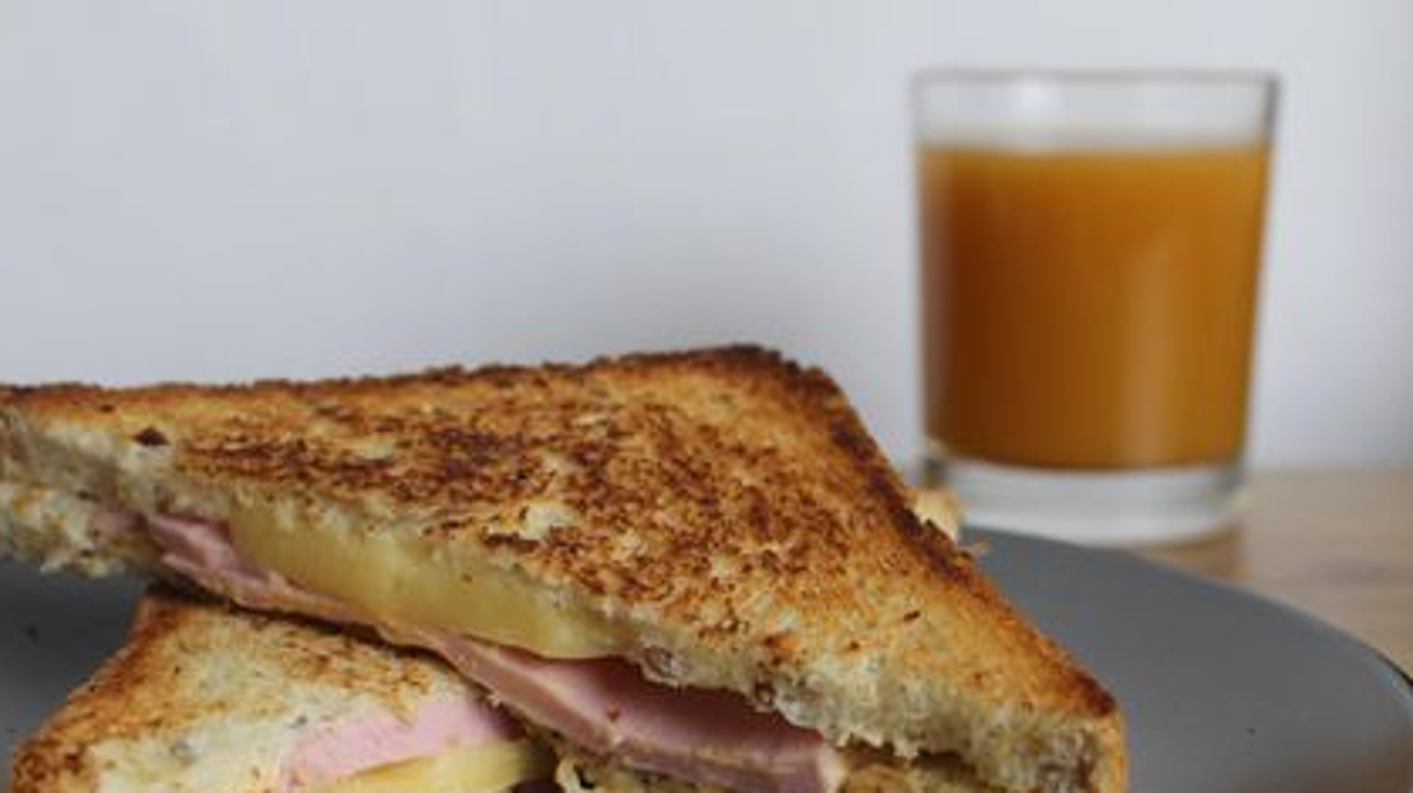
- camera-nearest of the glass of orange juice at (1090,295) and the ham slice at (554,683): the ham slice
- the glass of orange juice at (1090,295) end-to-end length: 8 cm
